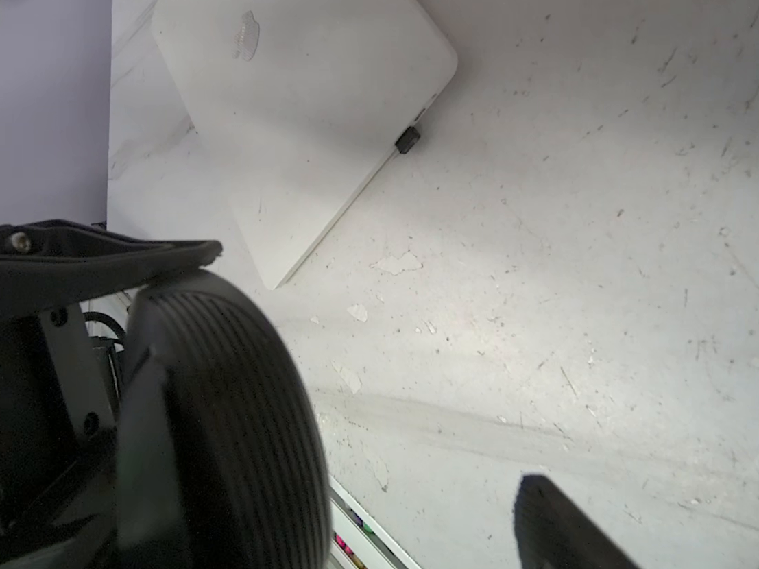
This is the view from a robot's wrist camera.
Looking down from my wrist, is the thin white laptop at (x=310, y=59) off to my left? Yes
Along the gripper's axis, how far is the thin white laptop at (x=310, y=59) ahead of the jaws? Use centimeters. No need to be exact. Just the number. 26
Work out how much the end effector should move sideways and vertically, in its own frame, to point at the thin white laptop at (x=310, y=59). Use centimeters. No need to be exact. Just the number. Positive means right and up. [-2, 5]
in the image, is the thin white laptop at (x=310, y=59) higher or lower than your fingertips Higher
